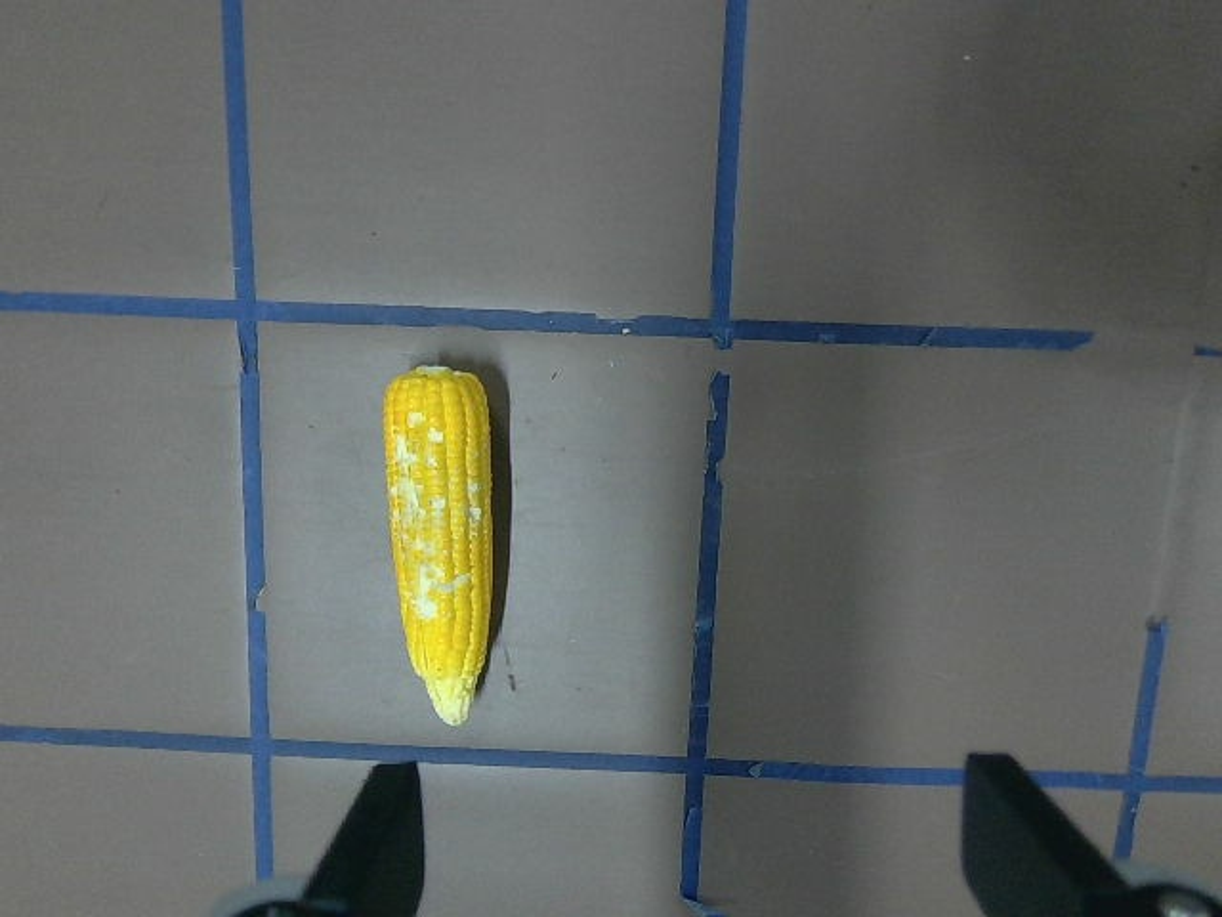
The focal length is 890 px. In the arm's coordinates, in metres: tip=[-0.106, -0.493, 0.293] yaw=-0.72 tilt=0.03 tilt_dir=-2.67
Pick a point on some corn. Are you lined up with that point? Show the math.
Corn: pixel (434, 419)
Going straight down, the gripper lands at: (650, 492)
Offset right in the picture ≈ -0.099 m
Offset up in the picture ≈ 0.045 m
Picture right, in the arm's axes = (cos(yaw), sin(yaw)) = (cos(-0.72), sin(-0.72)) = (0.752, -0.659)
Picture up, in the arm's axes = (-sin(yaw), cos(yaw)) = (0.659, 0.752)
Move = offset right * picture right + offset up * picture up = -0.099 * (0.752, -0.659) + 0.045 * (0.659, 0.752) = (-0.045, 0.099) m
Target = tip + move = (-0.106, -0.493) + (-0.045, 0.099) = (-0.151, -0.394) m
Length of the move = sqrt((-0.045)^2 + 0.099^2) = 0.109 m
Lined up (within 0.02 m)? 0.109 >= 0.02, so no
